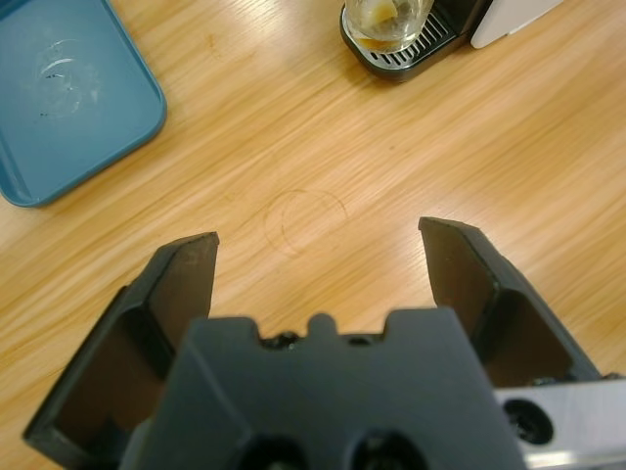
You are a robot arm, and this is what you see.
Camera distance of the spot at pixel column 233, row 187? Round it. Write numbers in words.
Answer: twenty-six centimetres
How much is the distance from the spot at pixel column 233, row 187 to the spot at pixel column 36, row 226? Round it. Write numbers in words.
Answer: eighteen centimetres
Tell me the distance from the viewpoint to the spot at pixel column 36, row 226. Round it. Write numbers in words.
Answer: twenty-six centimetres
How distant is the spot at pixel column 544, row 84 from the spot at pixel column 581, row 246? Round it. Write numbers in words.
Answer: fifteen centimetres
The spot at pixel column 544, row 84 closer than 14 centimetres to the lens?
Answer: no
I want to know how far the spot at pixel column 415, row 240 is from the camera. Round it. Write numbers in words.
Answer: twenty-five centimetres
